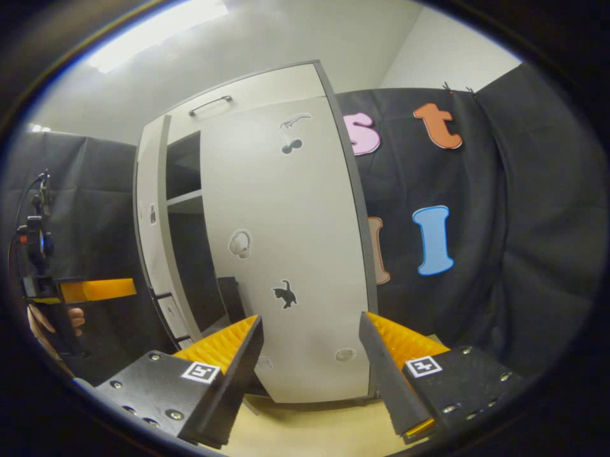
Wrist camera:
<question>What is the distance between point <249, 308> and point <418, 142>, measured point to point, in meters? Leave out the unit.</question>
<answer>0.851</answer>
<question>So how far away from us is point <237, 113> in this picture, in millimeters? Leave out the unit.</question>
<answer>353</answer>
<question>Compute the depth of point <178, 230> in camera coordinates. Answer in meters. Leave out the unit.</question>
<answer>0.548</answer>
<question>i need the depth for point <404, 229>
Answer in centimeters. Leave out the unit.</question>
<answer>67.5</answer>
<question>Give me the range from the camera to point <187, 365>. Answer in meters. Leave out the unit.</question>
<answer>0.061</answer>
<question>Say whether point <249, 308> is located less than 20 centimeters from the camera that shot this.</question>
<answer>Nope.</answer>
